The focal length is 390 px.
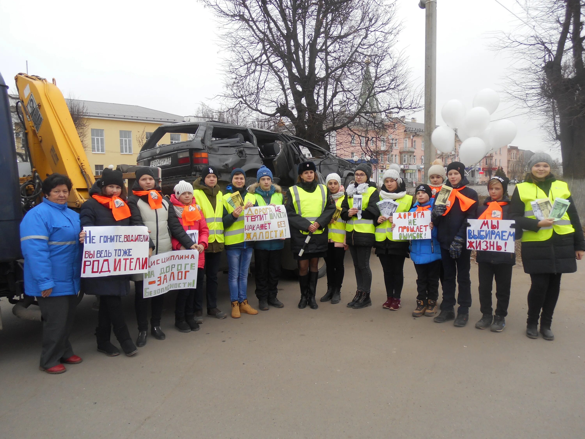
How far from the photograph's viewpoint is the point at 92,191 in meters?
3.87

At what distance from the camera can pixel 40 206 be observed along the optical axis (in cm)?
356

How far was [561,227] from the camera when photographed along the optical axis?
412 centimetres

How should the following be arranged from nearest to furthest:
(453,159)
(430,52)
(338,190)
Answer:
(338,190)
(430,52)
(453,159)

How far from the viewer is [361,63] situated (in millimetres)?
15148

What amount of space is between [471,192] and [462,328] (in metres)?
1.61

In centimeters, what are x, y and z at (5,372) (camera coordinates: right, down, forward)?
(-268, 143, 367)

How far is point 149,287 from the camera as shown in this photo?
4.21 m

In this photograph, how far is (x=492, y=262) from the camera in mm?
4434

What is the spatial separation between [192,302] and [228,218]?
1.12m

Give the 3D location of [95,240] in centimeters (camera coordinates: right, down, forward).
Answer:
(-186, 19, 371)

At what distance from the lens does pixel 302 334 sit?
4527 mm

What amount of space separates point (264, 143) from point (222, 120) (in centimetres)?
1333

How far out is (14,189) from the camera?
3.73 meters

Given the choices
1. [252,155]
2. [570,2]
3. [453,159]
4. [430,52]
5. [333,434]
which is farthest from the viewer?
[453,159]

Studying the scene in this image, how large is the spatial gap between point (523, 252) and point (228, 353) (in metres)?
3.32

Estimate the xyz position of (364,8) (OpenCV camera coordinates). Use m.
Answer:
(2.78, -8.15, 15.20)

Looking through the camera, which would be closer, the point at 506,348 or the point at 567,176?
the point at 506,348

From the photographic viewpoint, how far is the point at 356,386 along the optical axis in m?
3.33

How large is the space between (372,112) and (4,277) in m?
14.2

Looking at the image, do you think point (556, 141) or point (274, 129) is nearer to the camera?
point (274, 129)

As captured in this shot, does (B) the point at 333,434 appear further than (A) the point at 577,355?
No

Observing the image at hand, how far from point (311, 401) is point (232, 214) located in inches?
101
